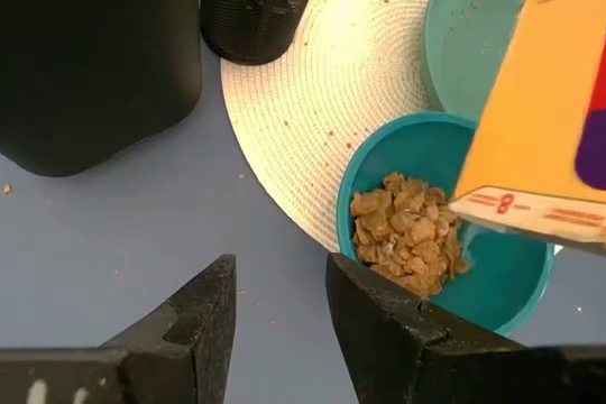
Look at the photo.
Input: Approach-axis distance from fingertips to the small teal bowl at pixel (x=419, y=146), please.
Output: 17.0 cm.
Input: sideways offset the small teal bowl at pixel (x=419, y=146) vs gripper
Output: Estimate: 11.2 cm right.
